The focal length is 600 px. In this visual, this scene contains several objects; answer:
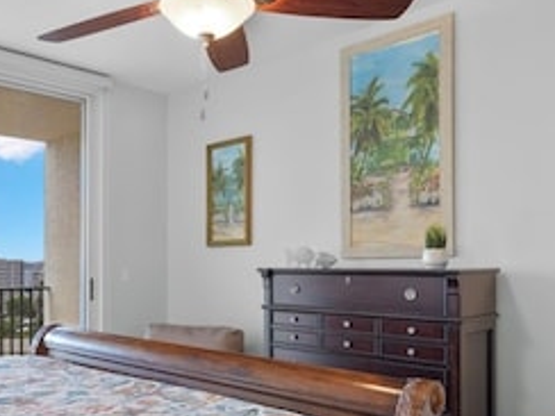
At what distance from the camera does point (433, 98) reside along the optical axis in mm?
3539

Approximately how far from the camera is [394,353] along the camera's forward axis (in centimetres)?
306

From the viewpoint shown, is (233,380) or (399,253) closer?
(233,380)

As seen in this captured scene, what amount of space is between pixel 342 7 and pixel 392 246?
5.59 ft

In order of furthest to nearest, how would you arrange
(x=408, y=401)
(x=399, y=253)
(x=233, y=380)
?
(x=399, y=253) > (x=233, y=380) > (x=408, y=401)

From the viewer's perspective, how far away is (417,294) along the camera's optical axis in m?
3.02

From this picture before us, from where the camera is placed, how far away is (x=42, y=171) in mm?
4766

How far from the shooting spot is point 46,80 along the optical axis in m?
4.13

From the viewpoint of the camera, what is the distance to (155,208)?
4.87 m

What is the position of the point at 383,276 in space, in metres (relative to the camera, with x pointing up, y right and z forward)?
(-0.37, 0.52, 3.14)

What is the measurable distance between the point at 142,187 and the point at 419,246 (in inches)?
90.5

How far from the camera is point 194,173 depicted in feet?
15.7

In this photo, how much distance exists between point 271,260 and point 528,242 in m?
1.64

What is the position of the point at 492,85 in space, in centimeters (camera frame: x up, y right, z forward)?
(61, 107, 338)

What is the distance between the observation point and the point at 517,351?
319 cm

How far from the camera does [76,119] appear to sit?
4622 millimetres

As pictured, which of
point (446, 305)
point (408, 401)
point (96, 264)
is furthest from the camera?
point (96, 264)

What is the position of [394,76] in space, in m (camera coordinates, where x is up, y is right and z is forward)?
(0.74, 0.64, 3.70)

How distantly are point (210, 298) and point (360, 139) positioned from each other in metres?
1.68

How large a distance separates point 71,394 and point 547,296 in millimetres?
2365

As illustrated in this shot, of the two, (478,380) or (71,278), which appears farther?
(71,278)

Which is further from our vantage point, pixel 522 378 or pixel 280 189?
pixel 280 189

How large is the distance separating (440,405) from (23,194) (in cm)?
401
